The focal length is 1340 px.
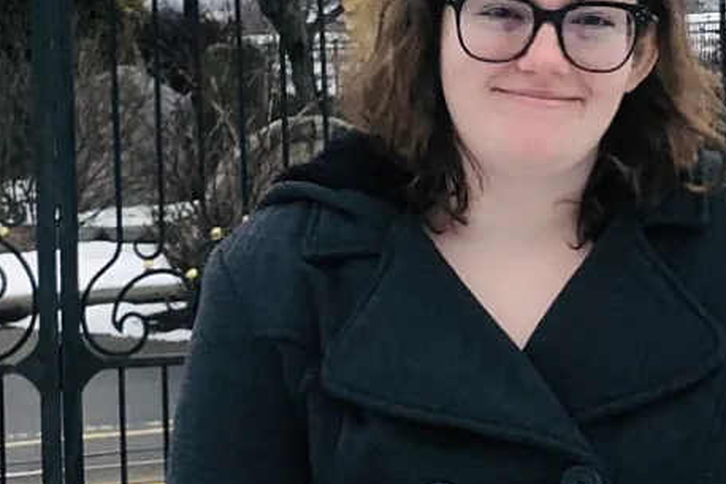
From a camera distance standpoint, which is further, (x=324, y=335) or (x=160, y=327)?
(x=160, y=327)

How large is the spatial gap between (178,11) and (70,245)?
9.33 ft

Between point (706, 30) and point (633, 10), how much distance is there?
461cm

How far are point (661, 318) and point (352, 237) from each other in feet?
1.13

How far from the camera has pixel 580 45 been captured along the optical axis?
1.40 m

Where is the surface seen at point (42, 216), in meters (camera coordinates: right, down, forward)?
(-0.88, -0.07, 3.69)

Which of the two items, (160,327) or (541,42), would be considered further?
(160,327)

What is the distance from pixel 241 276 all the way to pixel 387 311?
17 centimetres

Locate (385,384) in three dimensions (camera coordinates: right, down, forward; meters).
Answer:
(0.02, 0.15, 1.39)

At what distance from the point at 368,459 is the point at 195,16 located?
277cm

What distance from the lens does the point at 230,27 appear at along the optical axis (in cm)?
528

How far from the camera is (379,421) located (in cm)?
140

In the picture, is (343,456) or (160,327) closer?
(343,456)

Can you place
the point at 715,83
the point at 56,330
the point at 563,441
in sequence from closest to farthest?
the point at 563,441 → the point at 715,83 → the point at 56,330

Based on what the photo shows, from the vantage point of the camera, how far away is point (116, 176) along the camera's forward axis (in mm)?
3804

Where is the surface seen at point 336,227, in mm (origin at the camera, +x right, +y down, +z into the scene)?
(-29, -16, 1496)

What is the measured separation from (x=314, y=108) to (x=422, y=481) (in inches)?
134

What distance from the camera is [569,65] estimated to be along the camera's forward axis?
1395 mm

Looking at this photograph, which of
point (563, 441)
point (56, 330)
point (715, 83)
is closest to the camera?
point (563, 441)

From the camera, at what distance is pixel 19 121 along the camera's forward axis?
7248 millimetres

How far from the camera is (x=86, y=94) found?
7.14m

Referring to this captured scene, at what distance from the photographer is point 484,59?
4.60ft

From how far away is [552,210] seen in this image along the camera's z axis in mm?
1510
